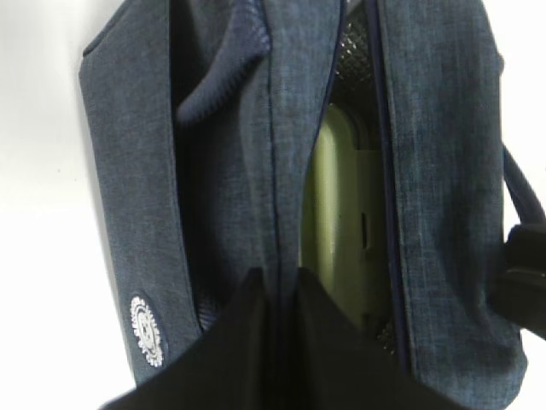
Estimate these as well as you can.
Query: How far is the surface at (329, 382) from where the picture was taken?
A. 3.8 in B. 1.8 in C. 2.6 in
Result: C
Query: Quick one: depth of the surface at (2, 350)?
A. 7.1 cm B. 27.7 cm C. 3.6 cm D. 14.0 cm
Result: B
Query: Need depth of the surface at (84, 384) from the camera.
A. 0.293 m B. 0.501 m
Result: A
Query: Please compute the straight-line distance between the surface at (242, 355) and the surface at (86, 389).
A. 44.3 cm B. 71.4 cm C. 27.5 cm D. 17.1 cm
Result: C
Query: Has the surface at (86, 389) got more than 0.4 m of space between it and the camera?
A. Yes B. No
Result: B
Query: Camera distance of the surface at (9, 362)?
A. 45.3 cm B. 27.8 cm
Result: B
